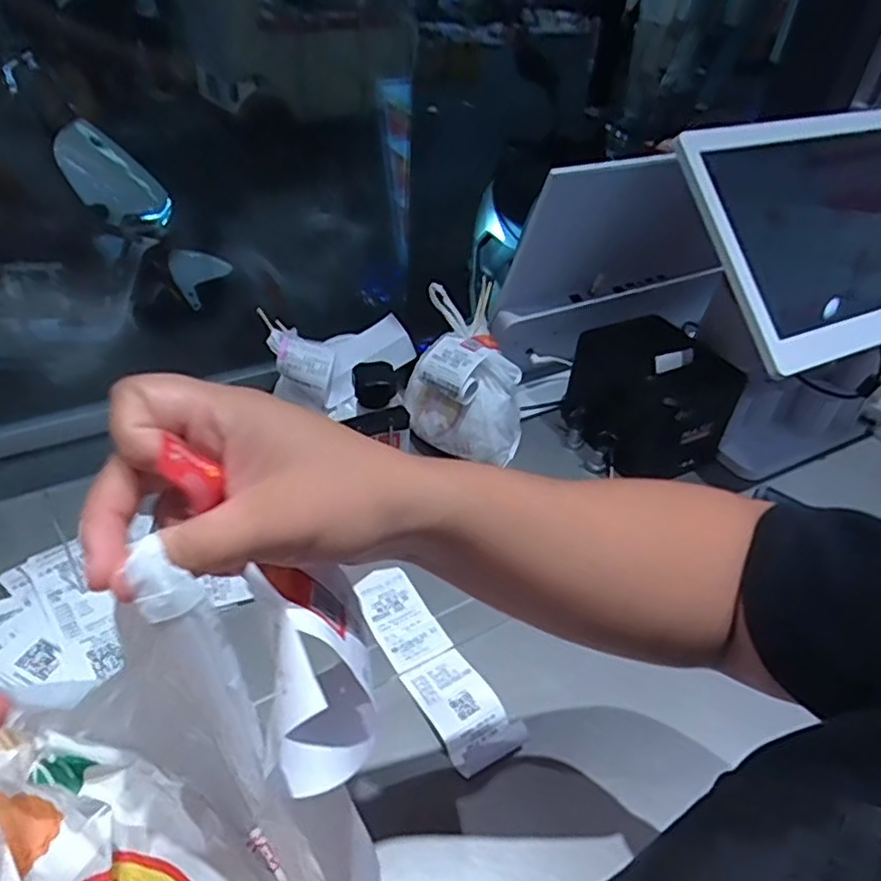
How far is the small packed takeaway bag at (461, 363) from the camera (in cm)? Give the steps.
Edge pixels: (483, 283), (479, 462)
Real size: about 20.1 cm
Apparent size = sqrt((483 - 479)^2 + (462 - 283)^2) = 179 px
Focal length: about 650 px
Distance from the camera = focal length * real size / apparent size = 650 * 20.1 / 179 = 73.0 cm
